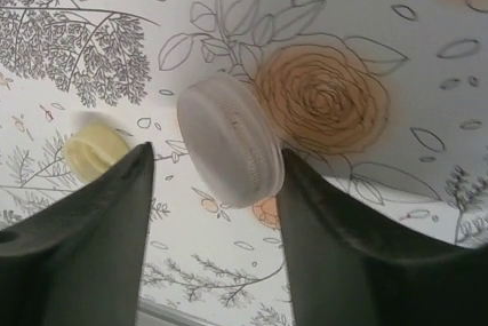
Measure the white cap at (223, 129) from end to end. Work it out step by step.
True span ~ 4.0 cm
Edges: (198, 82), (262, 200)
Span in pixels = sqrt((262 - 198)**2 + (200 - 82)**2) = 134 px
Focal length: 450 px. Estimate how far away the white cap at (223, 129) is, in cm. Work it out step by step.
Depth = focal length * true span / span in pixels = 450 * 4.0 / 134 = 13.4 cm
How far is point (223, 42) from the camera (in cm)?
13.5
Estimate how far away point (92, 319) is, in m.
0.079
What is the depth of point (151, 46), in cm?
15.1
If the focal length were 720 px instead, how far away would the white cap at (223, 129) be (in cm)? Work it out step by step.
Depth = focal length * true span / span in pixels = 720 * 4.0 / 134 = 21.5 cm
